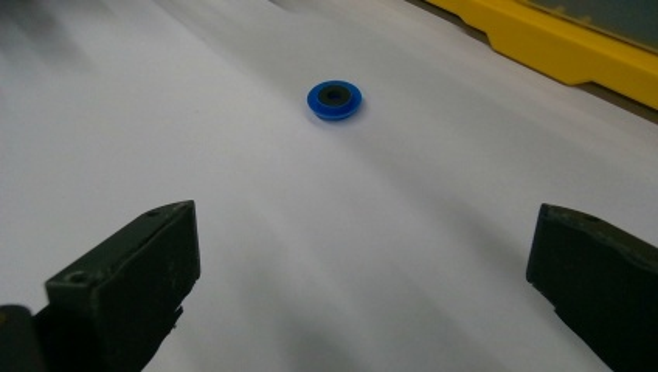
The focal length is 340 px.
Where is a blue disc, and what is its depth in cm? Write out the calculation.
Location: (334, 98)
Endpoints: (308, 100), (360, 100)
Span in the image = 360 - 308 = 52 px
True span ~ 2.8 cm
Distance = focal length * true span / span in the image = 340 * 2.8 / 52 = 18.3 cm
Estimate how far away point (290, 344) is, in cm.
11.8
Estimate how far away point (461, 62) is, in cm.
20.5
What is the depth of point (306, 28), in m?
0.233
